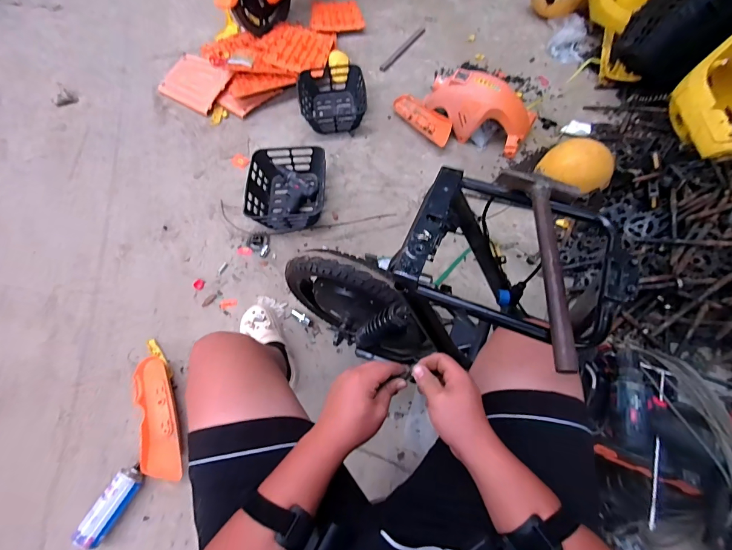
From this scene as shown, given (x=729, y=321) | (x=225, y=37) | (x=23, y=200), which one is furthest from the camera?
(x=225, y=37)

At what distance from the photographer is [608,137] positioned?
1478 millimetres

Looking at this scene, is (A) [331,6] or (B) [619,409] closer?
(B) [619,409]

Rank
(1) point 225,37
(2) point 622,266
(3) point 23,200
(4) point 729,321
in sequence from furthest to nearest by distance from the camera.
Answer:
(1) point 225,37 → (3) point 23,200 → (4) point 729,321 → (2) point 622,266

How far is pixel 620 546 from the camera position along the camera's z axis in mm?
811

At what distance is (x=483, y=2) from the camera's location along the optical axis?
2079mm

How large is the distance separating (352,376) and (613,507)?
88.8 centimetres

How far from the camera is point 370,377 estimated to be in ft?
1.436

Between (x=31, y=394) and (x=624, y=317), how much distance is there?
1.838 meters

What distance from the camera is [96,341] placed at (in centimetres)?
115.1

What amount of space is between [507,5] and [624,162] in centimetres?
139.1

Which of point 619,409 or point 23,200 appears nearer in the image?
point 619,409

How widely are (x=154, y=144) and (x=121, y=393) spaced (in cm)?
113.2

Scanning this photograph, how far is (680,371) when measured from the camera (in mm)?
713

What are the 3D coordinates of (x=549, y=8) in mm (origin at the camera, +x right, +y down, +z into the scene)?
(998, -1445, 1905)

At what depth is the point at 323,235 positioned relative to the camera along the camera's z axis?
51.54 inches

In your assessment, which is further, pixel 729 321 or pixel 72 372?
pixel 72 372

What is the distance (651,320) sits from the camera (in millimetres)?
1106

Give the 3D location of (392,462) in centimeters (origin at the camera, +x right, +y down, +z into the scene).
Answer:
(7.0, 50.0, 93.5)

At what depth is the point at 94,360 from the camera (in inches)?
43.98

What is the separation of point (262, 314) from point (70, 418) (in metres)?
0.637

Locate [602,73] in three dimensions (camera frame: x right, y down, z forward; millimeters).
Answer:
(1119, -953, 1661)

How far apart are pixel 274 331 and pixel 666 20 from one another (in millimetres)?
1839
